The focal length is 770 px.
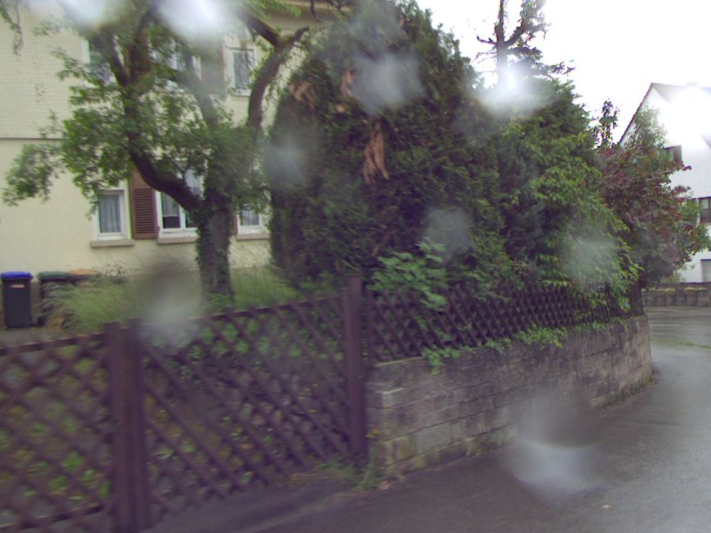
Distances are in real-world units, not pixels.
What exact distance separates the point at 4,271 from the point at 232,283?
287 inches

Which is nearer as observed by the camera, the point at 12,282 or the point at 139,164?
the point at 139,164

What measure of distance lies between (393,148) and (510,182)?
224cm

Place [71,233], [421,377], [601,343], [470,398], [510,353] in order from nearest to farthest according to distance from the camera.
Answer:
[421,377], [470,398], [510,353], [601,343], [71,233]

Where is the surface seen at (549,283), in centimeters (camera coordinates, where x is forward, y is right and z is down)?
(870, 221, 18)

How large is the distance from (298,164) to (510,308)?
293 cm

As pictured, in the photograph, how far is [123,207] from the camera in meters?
16.8

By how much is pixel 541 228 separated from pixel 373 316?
10.9 feet

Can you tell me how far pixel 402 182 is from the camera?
700 centimetres

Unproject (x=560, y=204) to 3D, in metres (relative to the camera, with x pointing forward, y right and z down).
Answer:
(9.19, 2.46, -0.71)

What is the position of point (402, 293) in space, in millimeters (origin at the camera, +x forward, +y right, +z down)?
(6362, 392, 215)

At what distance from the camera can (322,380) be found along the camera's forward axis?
18.8 feet

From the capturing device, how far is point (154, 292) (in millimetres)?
11164

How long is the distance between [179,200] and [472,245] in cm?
377

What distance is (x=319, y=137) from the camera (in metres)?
6.95

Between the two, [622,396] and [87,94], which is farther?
[622,396]

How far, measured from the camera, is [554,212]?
940 centimetres

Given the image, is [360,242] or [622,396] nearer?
[360,242]

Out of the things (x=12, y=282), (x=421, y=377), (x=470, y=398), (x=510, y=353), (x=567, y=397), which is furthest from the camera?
(x=12, y=282)

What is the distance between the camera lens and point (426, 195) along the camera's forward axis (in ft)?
23.2

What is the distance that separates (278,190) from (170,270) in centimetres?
342

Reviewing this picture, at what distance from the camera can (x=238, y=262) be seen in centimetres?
1049

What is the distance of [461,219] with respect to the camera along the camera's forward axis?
7419 mm
